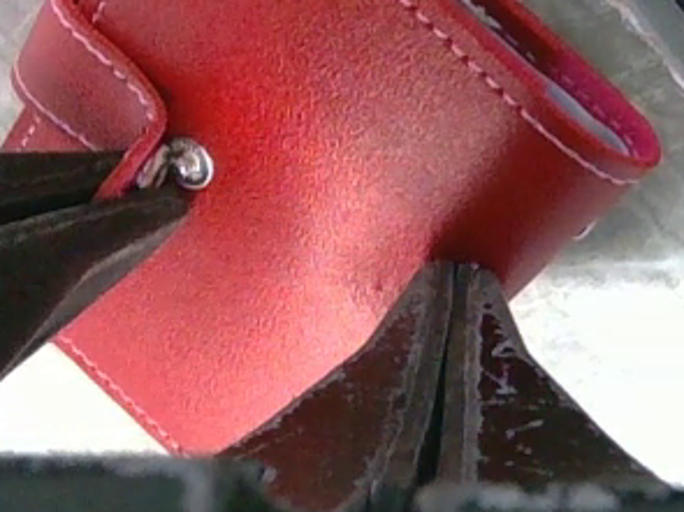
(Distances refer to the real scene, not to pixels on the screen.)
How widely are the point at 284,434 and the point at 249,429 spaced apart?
9.2cm

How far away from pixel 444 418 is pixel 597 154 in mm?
53

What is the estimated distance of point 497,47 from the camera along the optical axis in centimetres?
12.8

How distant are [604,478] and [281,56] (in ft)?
0.273

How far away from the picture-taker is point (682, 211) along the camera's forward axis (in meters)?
0.137

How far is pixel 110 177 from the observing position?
0.490ft

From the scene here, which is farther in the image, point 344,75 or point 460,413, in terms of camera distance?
point 344,75

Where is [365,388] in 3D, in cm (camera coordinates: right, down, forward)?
(0.3, 1.3, 9.8)

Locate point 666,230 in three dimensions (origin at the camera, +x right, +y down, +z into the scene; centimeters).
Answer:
(4.7, -0.3, 14.0)

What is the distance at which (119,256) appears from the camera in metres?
0.143

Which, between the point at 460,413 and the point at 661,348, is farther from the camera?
the point at 661,348

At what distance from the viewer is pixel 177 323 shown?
0.562 ft

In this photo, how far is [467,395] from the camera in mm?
95

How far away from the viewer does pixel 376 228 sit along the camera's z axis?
0.147 metres

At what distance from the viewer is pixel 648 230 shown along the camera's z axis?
14.2cm

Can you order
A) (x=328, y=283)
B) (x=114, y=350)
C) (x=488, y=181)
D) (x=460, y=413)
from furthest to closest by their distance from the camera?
(x=114, y=350), (x=328, y=283), (x=488, y=181), (x=460, y=413)

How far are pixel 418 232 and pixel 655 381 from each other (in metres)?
0.045
